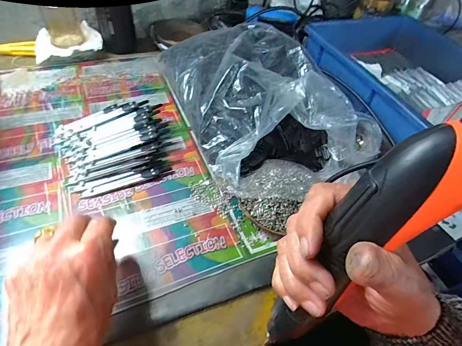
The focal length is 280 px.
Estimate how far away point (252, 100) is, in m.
0.36
